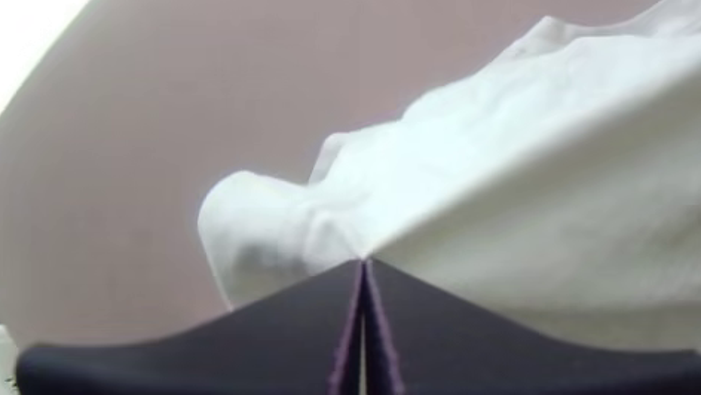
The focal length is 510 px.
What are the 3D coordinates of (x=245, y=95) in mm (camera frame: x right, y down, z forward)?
(-75, -71, 353)

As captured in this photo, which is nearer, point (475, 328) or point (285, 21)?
point (475, 328)

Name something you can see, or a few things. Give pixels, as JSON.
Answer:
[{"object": "shirt", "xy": [606, 175]}]

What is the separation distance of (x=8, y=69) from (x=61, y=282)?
0.226 metres

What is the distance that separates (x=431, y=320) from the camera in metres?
0.067

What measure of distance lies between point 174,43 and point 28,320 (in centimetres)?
27.2

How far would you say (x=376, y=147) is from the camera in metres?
0.326

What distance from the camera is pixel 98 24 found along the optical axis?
1.224 ft

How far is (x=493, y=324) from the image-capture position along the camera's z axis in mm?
64

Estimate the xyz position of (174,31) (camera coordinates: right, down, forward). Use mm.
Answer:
(-136, -125, 363)

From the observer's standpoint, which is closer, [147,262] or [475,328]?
[475,328]

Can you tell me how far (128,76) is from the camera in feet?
1.205

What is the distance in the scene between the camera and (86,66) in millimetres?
373

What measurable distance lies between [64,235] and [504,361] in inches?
16.05

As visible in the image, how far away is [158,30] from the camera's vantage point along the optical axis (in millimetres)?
365

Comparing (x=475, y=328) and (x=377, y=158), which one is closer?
(x=475, y=328)

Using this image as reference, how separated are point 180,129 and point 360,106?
0.133m

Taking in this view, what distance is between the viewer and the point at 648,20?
31.3 centimetres
